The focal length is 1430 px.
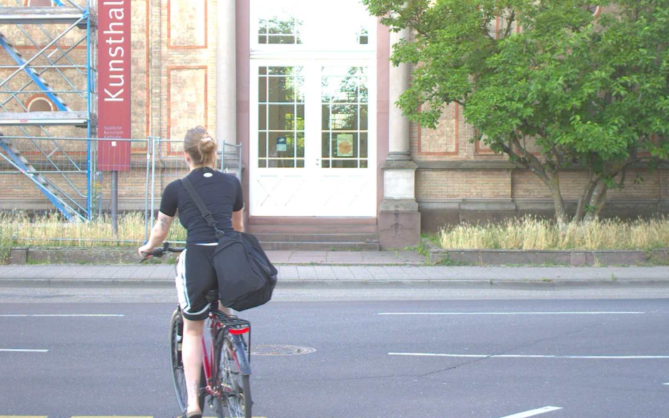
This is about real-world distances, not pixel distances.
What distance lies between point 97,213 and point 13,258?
431 centimetres

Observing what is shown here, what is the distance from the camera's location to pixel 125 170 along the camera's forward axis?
26218 millimetres

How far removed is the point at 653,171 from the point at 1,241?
43.3 feet

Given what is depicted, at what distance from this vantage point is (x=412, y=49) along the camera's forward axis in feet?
86.8

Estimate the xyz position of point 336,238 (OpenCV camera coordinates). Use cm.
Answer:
(4, 59, 2900)

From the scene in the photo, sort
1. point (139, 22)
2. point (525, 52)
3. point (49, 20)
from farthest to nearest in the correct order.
1. point (49, 20)
2. point (139, 22)
3. point (525, 52)

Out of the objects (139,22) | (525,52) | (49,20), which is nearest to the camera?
(525,52)

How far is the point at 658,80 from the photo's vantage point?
24.9 meters

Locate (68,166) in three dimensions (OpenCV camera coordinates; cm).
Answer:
(-549, -87, 2958)

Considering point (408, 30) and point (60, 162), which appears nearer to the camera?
point (408, 30)

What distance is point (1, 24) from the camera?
2854cm

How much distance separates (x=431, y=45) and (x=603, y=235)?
15.3 ft

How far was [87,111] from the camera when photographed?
2963 centimetres

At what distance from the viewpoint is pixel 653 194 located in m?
29.6

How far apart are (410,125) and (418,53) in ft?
10.3

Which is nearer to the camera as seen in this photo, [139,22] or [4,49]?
[139,22]

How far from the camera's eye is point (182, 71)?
29.6 meters

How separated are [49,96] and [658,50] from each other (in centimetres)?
1260

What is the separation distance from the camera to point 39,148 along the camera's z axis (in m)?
29.7

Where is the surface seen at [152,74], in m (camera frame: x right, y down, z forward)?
(-3.76, -2.77, 29.59)

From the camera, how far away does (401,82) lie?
29.6m

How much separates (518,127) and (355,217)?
5906 millimetres
